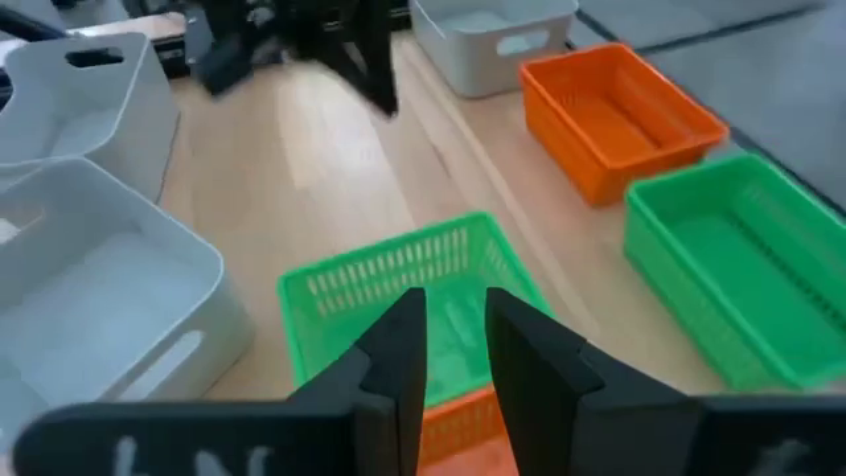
- How far is the orange basket seen at x=615, y=120 from the fingertips, broken down into sideways, up-down and forward-back (cm)?
= right: 18.5; up: 1.6; forward: 35.4
- From the camera, how far is the askew green basket seen at x=454, y=258 (cm)?
= 32.8
